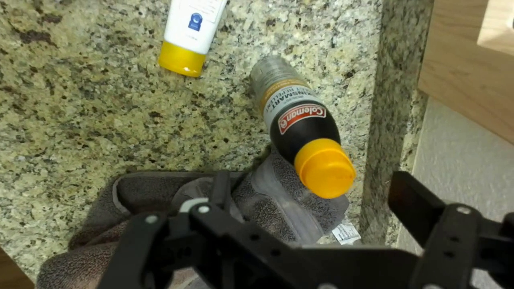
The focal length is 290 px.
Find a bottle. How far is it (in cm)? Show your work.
Pixel: (298, 119)
Edge pixels: (275, 145), (327, 109)
Span in pixels = √((327 − 275)² + (145 − 109)²) = 63 px
Real span ≈ 4.5 cm
Distance from the camera = focal length × real span ÷ span in pixels = 290 × 4.5 ÷ 63 = 20.7 cm
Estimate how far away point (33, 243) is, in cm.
43.0
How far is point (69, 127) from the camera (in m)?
0.340
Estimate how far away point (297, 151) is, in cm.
19.1
